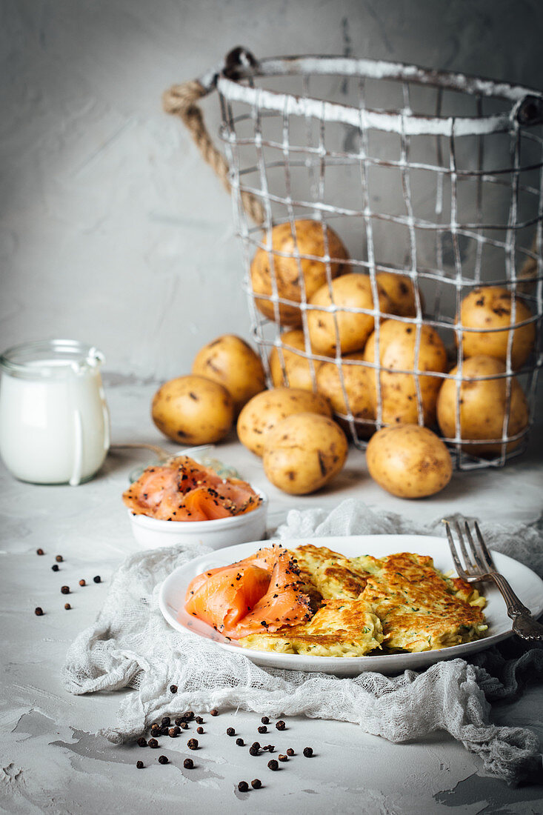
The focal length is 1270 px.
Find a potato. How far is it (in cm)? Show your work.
Pixel: (405, 361)
Endpoints: (404, 323), (410, 424)
Span in the image = sqrt((410 - 404)^2 + (424 - 323)^2) = 101 px
True span: about 7.7 cm
Distance = focal length * true span / span in the image = 1270 * 7.7 / 101 = 96.8 cm
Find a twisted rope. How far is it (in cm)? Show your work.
Pixel: (203, 139)
Endpoints: (173, 86), (258, 222)
Span in the image = sqrt((258 - 173)^2 + (222 - 86)^2) = 160 px
True span: about 13.6 cm
Distance = focal length * true span / span in the image = 1270 * 13.6 / 160 = 108.0 cm
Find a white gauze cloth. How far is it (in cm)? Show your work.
Pixel: (294, 692)
Endpoints: (75, 640), (539, 676)
Span in the image = sqrt((539 - 75)^2 + (676 - 640)^2) = 465 px
True span: about 24.6 cm
Distance = focal length * true span / span in the image = 1270 * 24.6 / 465 = 67.2 cm
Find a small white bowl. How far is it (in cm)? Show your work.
Pixel: (203, 529)
Endpoints: (135, 534), (265, 524)
Span in the image = sqrt((265 - 135)^2 + (534 - 524)^2) = 130 px
True span: about 8.2 cm
Distance = focal length * true span / span in the image = 1270 * 8.2 / 130 = 80.1 cm
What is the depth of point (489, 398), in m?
0.949
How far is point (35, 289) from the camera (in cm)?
118.0
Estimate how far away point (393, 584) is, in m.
0.709
